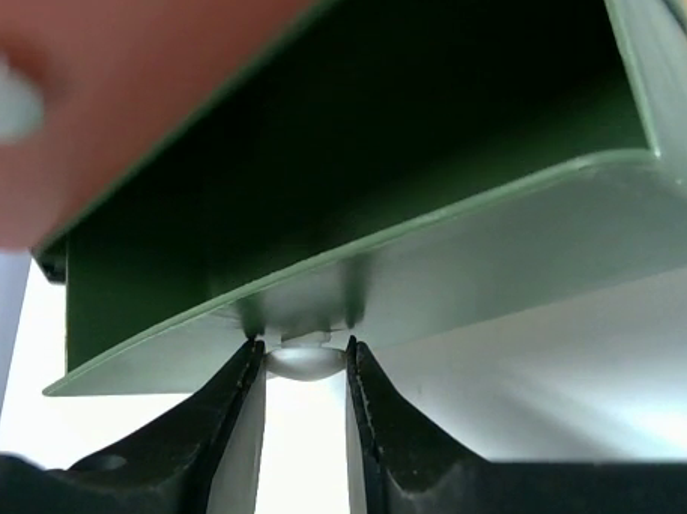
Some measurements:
How far is the point at (439,374) from the green drawer located at (453,223)? Answer: Going straight from the point at (439,374) to the green drawer located at (453,223) covers 17.1 centimeters.
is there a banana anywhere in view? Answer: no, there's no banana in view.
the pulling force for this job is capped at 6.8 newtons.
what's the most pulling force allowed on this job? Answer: 6.8 newtons
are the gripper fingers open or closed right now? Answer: closed on a white knob
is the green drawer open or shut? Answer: the green drawer is open.
Please tell me the depth of the green drawer located at (453,223) as seen from the camera. Answer: In camera coordinates, the green drawer located at (453,223) has a depth of 9.0 centimeters.
